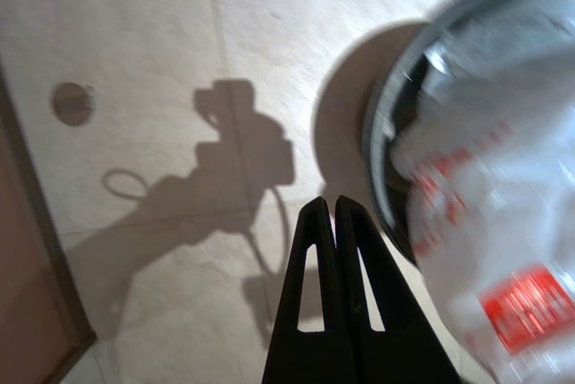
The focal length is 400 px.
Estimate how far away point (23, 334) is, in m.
0.506
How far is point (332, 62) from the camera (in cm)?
53.5
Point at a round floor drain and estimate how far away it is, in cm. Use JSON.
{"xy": [71, 100], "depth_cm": 55.4}
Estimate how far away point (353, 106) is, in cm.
55.2
